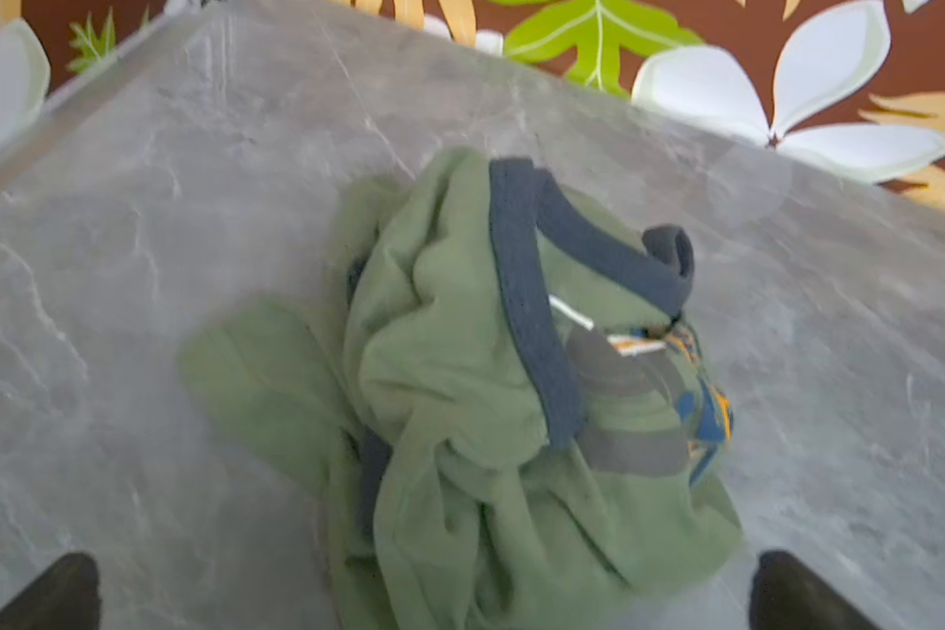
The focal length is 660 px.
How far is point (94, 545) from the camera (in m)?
0.223
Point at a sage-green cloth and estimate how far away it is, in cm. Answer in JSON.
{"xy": [527, 515], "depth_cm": 19.3}
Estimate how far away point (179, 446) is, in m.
0.251
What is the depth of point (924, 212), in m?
0.470
